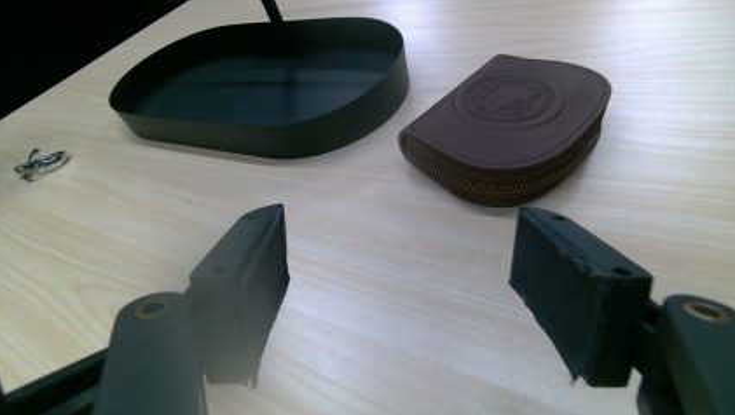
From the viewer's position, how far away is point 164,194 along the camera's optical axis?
27.3 cm

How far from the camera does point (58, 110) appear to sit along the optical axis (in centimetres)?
43.8

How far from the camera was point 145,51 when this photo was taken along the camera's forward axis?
1.672 ft

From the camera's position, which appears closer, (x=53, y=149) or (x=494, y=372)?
(x=494, y=372)

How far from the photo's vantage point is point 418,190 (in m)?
0.219

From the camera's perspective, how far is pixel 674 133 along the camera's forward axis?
0.667 feet

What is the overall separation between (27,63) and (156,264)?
555 mm

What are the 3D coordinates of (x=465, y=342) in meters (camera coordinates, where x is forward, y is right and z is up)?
(0.156, 0.040, -0.056)

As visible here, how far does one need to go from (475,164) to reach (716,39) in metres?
0.206

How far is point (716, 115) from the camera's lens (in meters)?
0.205

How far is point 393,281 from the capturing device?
18.3 cm

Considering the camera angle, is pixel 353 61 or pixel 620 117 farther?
pixel 353 61

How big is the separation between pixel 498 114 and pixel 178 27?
528 millimetres

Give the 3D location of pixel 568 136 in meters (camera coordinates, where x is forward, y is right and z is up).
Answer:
(0.184, 0.098, 0.034)

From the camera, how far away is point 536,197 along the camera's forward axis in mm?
196

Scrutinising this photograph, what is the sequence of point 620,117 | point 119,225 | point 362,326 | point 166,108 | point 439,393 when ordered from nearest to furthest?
point 439,393, point 362,326, point 620,117, point 119,225, point 166,108

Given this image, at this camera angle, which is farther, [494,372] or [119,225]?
[119,225]

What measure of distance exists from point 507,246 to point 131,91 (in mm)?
391

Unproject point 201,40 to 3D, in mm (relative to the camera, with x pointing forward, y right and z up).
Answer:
(411, -181, 182)

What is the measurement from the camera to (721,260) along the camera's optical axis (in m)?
0.154

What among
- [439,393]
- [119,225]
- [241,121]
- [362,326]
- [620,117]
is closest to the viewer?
[439,393]

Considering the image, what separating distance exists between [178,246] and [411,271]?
0.146m

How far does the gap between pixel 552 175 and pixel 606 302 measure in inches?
5.25
